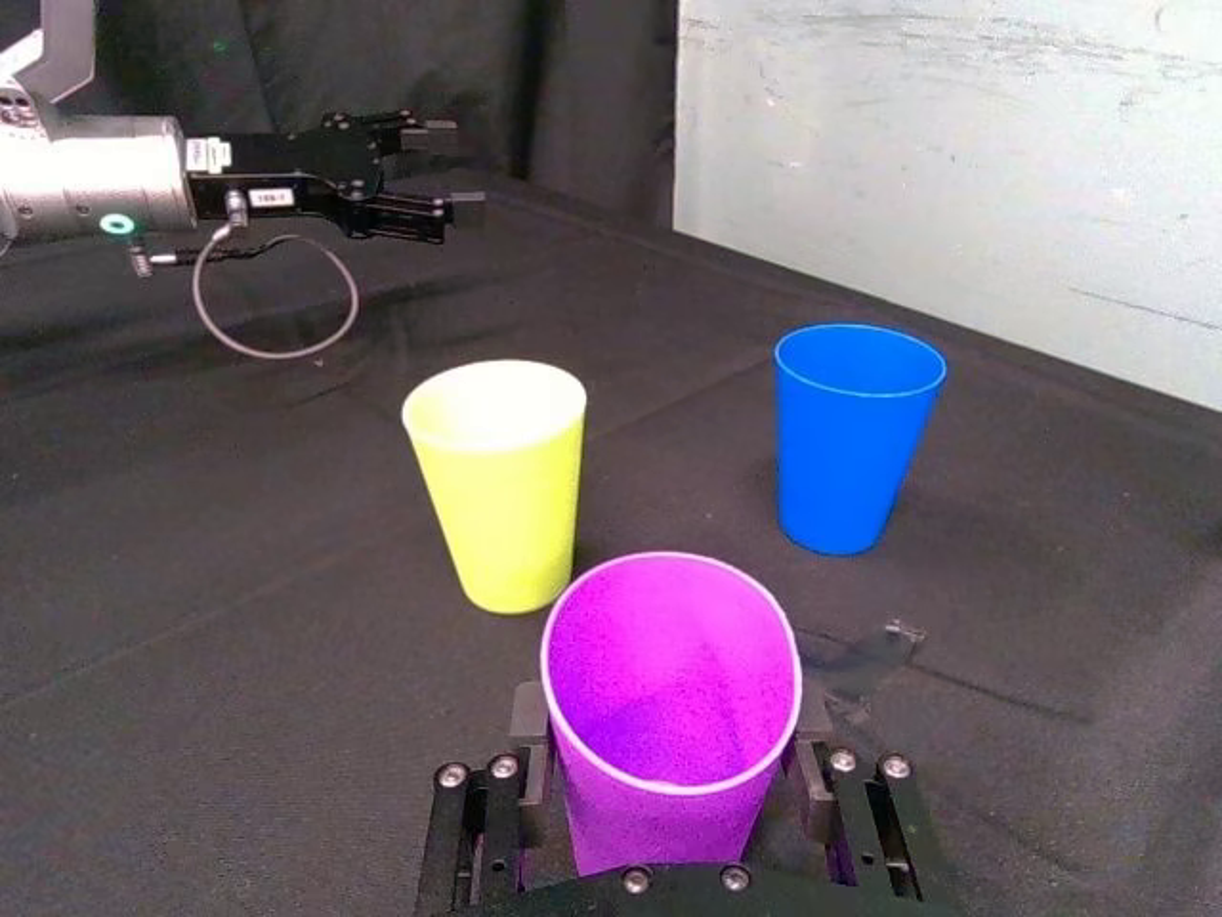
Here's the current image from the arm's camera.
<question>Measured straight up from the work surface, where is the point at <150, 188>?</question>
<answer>4.7 inches</answer>
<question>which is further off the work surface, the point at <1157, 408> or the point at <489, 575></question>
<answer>the point at <489, 575></answer>
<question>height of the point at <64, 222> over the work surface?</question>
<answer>4.3 inches</answer>
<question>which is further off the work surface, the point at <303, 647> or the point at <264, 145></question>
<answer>the point at <264, 145></answer>
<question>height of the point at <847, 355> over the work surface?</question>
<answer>2.7 inches</answer>
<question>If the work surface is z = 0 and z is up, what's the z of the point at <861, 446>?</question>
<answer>2.4 inches</answer>
